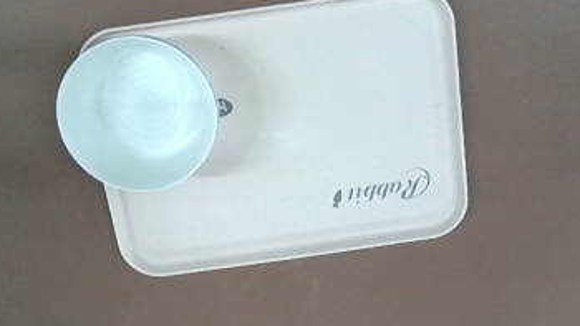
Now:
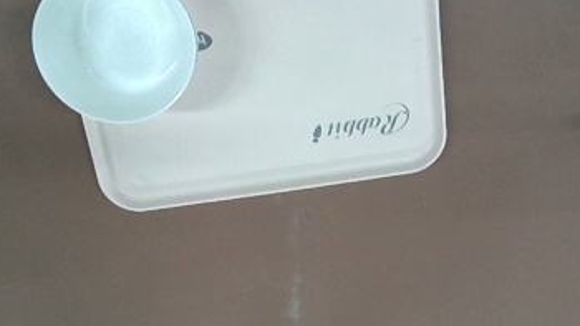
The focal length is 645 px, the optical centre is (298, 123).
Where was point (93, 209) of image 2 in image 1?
[113, 273]
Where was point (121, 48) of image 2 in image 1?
[143, 116]
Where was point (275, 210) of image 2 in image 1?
[296, 275]
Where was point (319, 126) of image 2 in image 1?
[339, 191]
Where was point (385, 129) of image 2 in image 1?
[406, 194]
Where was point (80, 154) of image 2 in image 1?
[101, 219]
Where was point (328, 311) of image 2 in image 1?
out of view
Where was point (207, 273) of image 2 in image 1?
out of view
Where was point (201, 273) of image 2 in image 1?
out of view
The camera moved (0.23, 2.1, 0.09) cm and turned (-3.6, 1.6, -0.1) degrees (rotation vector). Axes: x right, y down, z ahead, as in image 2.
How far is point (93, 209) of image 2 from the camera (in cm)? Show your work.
In image 1: (113, 273)
Lens distortion: small
Without the rotation = (113, 273) rotated by (3.6, -1.6, 0.1) degrees = (96, 232)
Shift in y = 232 - 209 = 23 px
Pixels from centre = 232 - 123 = 109 px
Depth = (focal length × move down - pixels from centre × move ahead) / shift = (645 × 2.1 - 109 × 0.09) / 23 = (1354.5 - 9.81) / 23 = 1344.69 / 23 = 58.5 cm
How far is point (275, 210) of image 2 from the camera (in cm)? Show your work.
In image 1: (296, 275)
Lens distortion: small
Without the rotation = (296, 275) rotated by (3.6, -1.6, 0.1) degrees = (278, 233)
Shift in y = 233 - 210 = 23 px
Pixels from centre = 233 - 123 = 110 px
Depth = (focal length × move down - pixels from centre × move ahead) / shift = (645 × 2.1 - 110 × 0.09) / 23 = (1354.5 - 9.9) / 23 = 1344.6 / 23 = 58.5 cm
